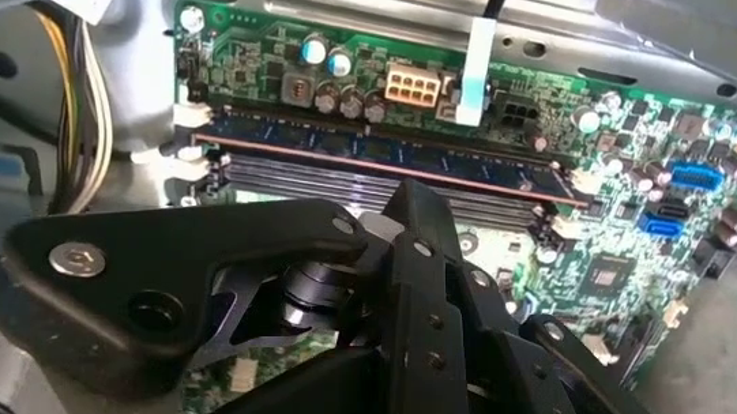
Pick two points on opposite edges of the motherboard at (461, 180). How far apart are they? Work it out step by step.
True size ≈ 24.4 cm
Endpoints: (177, 98), (732, 260)
Apparent size = √((732 - 177)² + (260 - 98)²) = 578 px
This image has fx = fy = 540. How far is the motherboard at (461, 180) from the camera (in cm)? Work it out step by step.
Distance = focal length · true size / apparent size = 540 · 24.4 / 578 = 22.8 cm
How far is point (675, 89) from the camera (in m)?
0.216
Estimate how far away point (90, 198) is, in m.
0.209
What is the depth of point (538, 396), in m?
0.083
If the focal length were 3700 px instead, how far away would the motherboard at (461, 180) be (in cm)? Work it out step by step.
Distance = focal length · true size / apparent size = 3700 · 24.4 / 578 = 156.2 cm
